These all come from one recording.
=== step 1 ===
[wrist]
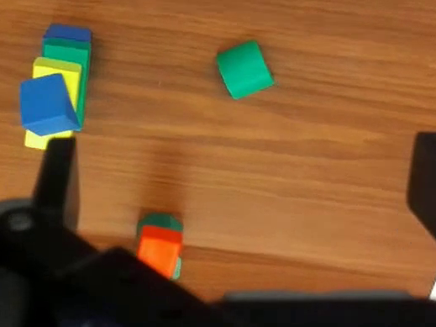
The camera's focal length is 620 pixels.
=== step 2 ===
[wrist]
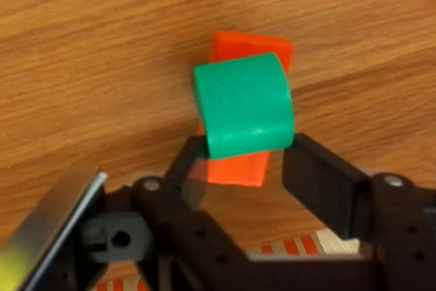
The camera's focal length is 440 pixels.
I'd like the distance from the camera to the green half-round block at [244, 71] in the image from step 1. I'd estimate 41.9 cm.
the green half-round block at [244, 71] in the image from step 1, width I'd put it at 3.1 cm.
